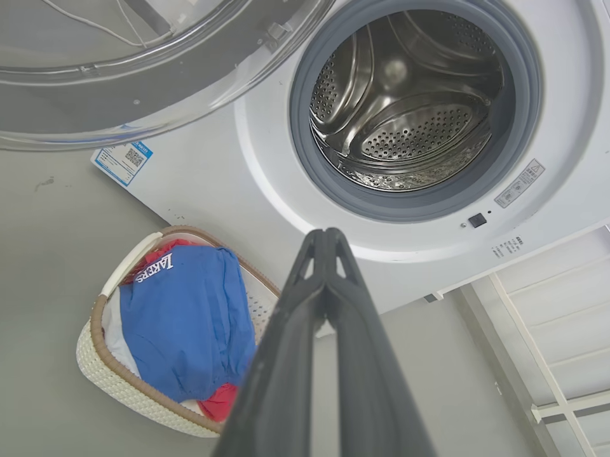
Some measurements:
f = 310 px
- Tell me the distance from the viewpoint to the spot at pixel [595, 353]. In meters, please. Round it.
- 1.27 m
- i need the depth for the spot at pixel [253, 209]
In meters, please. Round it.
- 0.56 m
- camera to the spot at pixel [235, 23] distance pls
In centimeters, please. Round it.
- 27 cm
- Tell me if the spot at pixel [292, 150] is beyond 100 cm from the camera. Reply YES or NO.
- NO
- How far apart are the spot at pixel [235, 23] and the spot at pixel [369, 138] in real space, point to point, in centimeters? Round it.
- 61 cm
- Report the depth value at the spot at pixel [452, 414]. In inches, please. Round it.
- 43 in
